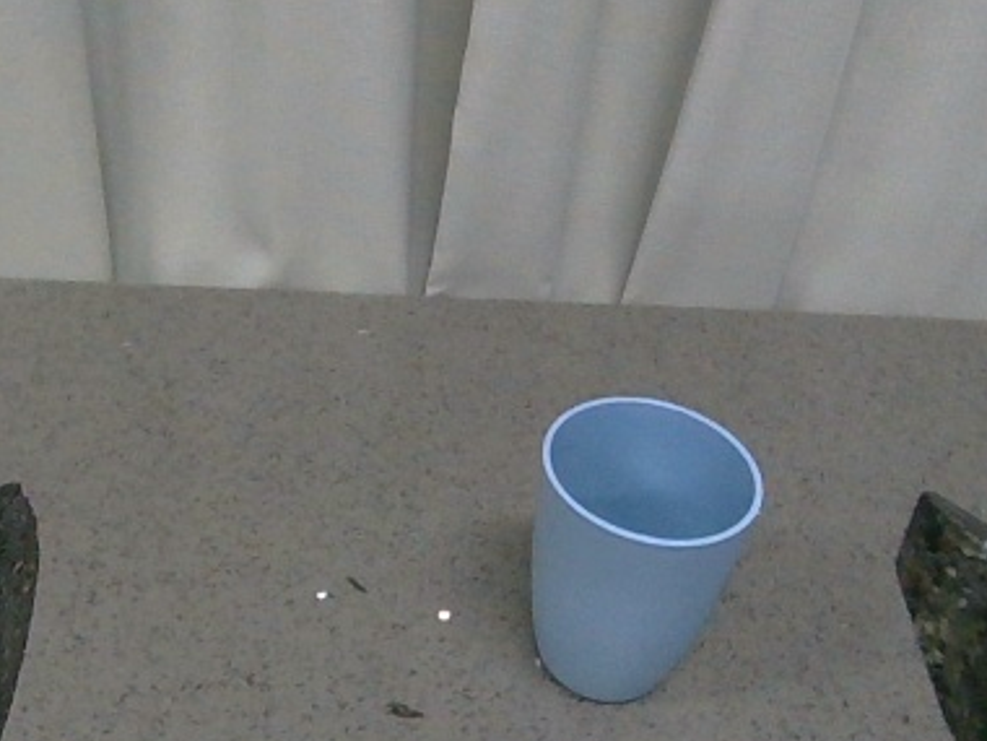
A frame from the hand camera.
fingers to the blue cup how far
Distance from the claw tips to the blue cup is estimated at 34.0 centimetres.
